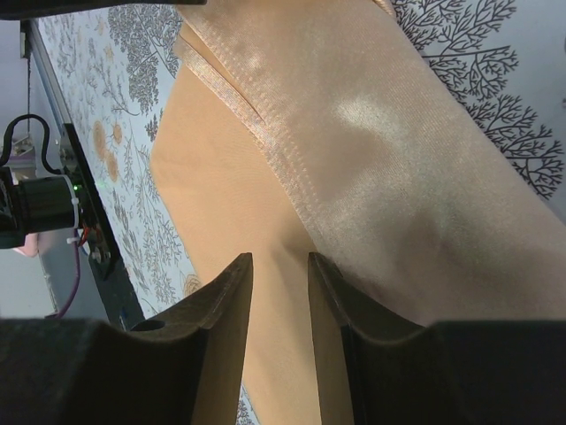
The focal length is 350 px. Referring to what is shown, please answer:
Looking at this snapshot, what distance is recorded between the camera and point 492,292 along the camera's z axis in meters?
0.097

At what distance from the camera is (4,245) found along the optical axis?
36.1 cm

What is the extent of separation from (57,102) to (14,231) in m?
0.202

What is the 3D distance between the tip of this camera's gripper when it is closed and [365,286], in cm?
3.9

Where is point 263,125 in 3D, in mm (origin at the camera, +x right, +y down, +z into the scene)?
(-8, -39, 148)

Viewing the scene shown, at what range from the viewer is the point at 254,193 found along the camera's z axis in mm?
168

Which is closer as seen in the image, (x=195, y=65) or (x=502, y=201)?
(x=502, y=201)

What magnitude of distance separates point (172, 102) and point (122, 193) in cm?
15.8

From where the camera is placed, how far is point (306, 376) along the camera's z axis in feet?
0.533

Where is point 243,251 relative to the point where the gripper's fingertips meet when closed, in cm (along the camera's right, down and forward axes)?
(-1.9, -0.1, 3.3)

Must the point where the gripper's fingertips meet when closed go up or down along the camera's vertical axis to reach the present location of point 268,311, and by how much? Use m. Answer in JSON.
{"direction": "down", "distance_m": 0.028}

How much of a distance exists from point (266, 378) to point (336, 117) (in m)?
0.138

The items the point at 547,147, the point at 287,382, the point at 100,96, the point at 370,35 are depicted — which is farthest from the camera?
the point at 100,96

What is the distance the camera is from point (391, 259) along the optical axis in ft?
0.390

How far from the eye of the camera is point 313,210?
0.138 m

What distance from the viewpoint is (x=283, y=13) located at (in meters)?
0.133

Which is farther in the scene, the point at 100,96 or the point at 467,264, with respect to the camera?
the point at 100,96

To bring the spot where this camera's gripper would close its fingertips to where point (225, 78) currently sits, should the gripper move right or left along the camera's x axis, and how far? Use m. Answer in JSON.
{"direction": "left", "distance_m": 0.025}

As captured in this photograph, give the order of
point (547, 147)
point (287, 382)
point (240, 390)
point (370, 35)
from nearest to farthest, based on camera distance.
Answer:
point (547, 147)
point (370, 35)
point (287, 382)
point (240, 390)

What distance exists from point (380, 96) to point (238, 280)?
2.90 inches

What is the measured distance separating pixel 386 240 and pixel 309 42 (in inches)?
3.03

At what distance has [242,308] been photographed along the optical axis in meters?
0.115

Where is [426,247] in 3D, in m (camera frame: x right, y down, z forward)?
(0.045, 0.010, 0.109)

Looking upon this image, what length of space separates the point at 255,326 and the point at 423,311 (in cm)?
9.6

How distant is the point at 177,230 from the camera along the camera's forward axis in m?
0.231

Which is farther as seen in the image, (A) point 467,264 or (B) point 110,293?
(B) point 110,293

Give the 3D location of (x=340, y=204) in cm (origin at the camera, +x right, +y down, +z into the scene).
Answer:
(2.1, -0.4, 12.9)
